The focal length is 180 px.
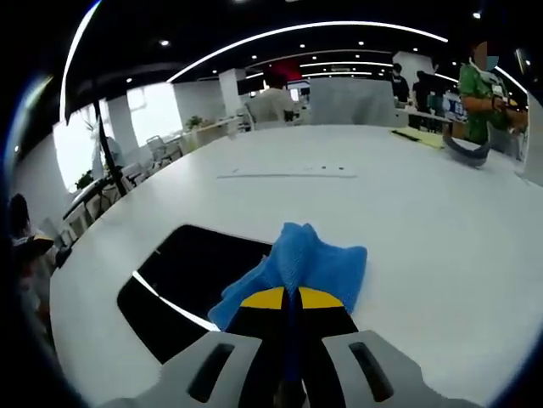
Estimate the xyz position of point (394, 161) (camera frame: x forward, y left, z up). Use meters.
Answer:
(0.325, -0.244, 0.101)

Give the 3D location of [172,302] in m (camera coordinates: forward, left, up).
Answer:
(0.130, 0.103, -0.089)

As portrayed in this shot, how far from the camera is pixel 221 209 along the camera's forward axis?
265 mm

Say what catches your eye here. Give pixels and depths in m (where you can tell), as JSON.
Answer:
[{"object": "white table", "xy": [407, 220], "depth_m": 0.177}, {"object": "blue cleaning cloth", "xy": [299, 263], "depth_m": 0.123}, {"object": "mirror", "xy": [187, 285]}]

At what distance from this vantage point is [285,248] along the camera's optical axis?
0.133 meters

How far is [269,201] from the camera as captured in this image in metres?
0.263

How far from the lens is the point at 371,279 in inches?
5.12

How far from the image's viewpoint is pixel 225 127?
366.2cm

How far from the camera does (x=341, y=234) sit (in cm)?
18.2

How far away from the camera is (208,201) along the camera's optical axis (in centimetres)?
29.6

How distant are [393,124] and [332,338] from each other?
3.169 feet

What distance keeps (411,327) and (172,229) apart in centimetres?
31.2

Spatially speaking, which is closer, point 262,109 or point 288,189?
point 288,189

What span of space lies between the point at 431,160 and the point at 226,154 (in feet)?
2.008

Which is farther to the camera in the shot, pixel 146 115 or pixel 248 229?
pixel 146 115

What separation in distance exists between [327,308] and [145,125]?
17.022 ft

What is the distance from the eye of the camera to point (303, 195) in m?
0.262

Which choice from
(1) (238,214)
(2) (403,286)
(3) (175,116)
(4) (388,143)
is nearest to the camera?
(2) (403,286)
